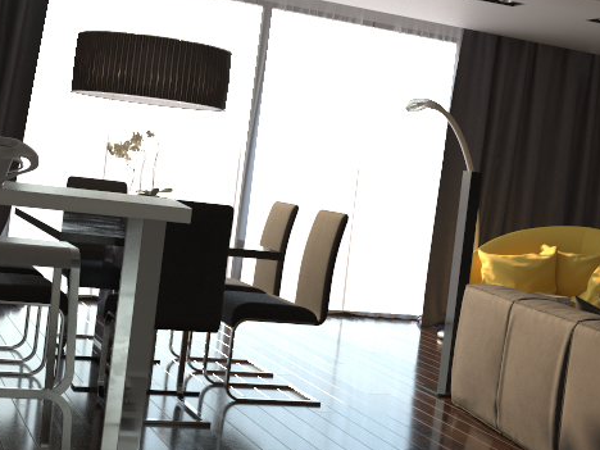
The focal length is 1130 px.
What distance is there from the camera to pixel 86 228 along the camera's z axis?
5301 millimetres

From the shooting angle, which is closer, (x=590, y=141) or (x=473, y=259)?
(x=473, y=259)

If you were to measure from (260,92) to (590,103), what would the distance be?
3.05 meters

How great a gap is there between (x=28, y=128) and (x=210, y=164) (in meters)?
1.47

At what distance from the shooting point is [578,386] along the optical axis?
461cm

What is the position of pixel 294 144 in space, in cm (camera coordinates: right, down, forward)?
(-5, -66, 922)

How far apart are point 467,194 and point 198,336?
214cm

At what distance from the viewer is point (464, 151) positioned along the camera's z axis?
28.0 ft

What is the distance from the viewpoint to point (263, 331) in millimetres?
8070

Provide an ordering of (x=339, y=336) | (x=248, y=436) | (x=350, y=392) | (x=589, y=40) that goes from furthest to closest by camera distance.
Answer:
(x=589, y=40), (x=339, y=336), (x=350, y=392), (x=248, y=436)

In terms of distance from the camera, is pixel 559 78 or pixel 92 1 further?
pixel 559 78

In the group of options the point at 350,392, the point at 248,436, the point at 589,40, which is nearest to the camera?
the point at 248,436

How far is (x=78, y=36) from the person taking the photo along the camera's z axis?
5629 mm

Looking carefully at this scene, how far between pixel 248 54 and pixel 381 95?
1295 millimetres

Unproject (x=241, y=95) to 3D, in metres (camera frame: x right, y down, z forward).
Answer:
(-0.46, -1.03, 8.94)

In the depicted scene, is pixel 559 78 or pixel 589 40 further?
pixel 559 78

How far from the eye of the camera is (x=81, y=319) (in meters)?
7.56

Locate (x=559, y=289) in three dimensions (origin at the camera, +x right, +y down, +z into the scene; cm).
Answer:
(185, 45, 808)

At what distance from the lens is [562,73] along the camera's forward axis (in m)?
9.94

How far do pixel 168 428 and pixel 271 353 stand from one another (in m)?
2.37

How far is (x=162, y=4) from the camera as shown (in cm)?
857

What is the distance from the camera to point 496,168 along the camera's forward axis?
976 centimetres

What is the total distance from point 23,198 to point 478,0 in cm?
555
